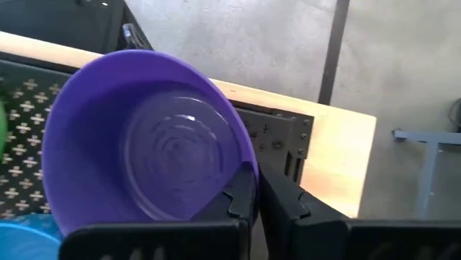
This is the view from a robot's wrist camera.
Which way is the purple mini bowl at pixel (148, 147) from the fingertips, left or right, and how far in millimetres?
65 mm left
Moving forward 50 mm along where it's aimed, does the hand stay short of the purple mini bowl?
no
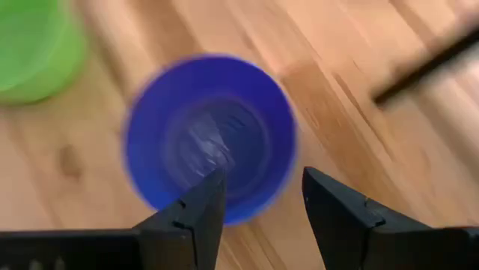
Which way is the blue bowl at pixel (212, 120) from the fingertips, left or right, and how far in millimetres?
38 mm left
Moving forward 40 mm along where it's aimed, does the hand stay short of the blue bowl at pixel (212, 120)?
yes
